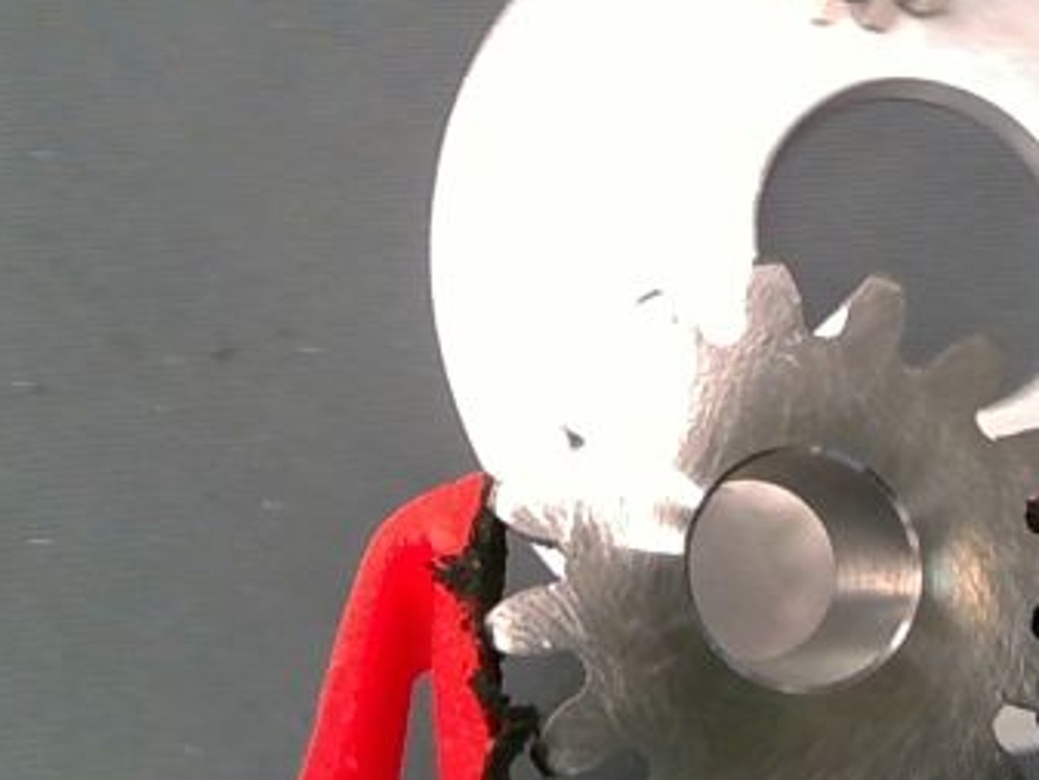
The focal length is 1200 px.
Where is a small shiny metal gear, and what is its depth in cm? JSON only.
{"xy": [784, 704], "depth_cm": 7.6}
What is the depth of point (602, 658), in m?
0.076
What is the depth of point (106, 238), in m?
0.165
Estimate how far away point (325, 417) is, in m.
0.161
